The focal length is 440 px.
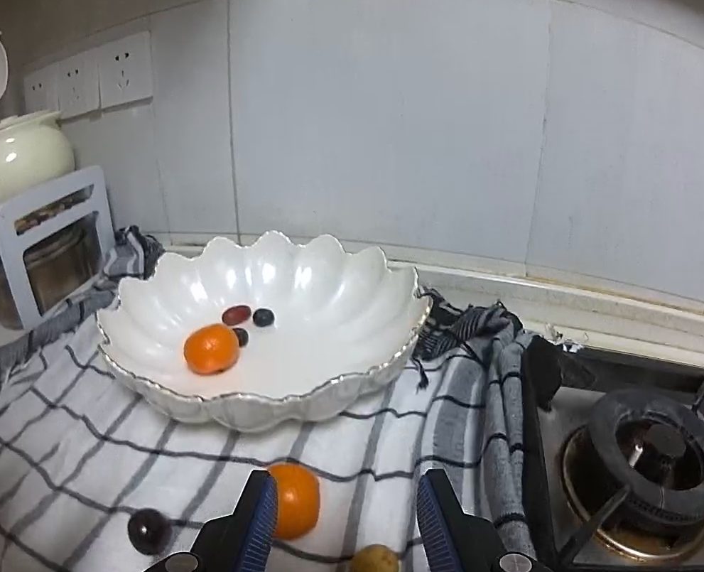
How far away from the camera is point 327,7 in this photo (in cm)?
39.3

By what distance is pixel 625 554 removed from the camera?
19.1 cm

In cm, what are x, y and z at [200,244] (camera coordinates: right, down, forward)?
(-19.5, -5.9, 54.6)

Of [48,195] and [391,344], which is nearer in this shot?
[391,344]

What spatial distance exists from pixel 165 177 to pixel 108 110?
0.440 ft

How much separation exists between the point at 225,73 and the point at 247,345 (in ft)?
1.013

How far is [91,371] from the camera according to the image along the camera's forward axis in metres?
0.369

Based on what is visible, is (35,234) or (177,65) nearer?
(35,234)

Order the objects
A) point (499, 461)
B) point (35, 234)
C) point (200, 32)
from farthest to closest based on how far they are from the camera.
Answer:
point (200, 32)
point (35, 234)
point (499, 461)

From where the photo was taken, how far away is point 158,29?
430mm

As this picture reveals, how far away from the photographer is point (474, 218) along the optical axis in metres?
0.458

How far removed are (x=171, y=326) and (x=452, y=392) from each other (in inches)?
10.68

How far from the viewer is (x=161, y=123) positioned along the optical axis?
484 mm

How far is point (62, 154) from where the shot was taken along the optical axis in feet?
1.466

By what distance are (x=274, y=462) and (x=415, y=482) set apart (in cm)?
9.6

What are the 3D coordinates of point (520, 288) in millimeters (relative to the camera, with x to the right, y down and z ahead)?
(186, -2, 463)

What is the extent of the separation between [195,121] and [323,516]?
448 millimetres

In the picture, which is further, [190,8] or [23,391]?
[190,8]

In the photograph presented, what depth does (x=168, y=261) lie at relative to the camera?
43.3 cm

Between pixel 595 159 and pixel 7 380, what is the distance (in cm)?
64.8

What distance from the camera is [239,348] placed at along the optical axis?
1.185 feet

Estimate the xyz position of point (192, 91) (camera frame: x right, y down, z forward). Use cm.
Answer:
(-18.5, -23.8, 46.1)

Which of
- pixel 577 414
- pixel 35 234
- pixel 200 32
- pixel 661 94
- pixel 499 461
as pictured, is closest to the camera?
pixel 499 461
